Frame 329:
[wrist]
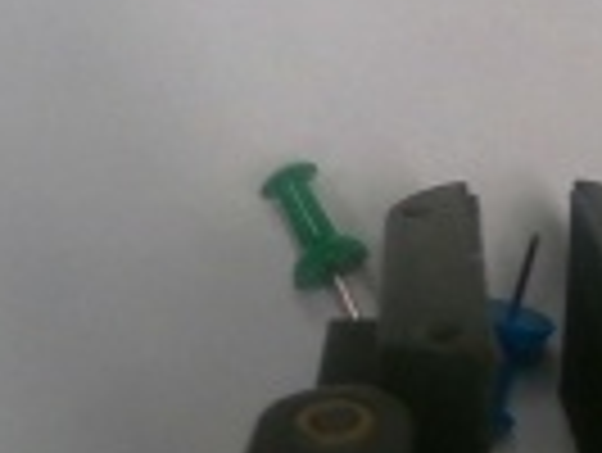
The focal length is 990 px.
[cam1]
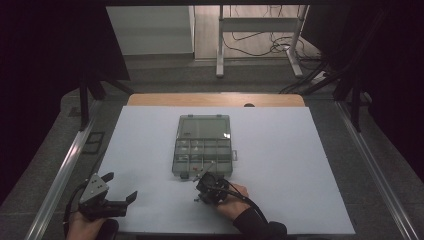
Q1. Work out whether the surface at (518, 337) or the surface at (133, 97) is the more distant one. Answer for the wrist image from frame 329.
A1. The surface at (133, 97).

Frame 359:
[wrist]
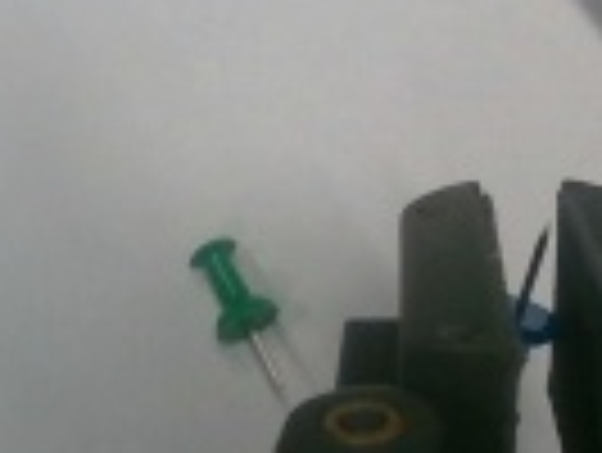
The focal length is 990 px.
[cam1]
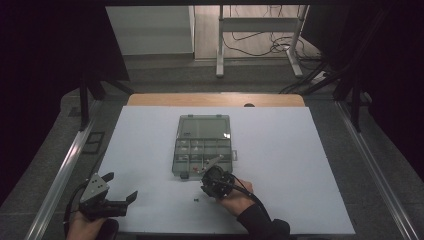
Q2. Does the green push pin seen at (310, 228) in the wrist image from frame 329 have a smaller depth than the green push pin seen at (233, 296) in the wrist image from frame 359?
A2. Yes.

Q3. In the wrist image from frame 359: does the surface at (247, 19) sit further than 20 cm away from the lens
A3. No.

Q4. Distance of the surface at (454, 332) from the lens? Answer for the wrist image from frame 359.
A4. About 7.7 cm.

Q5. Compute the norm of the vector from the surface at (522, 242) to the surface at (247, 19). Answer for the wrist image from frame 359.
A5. About 5.4 cm.

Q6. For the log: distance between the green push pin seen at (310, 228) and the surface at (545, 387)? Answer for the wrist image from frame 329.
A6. About 3.2 cm.

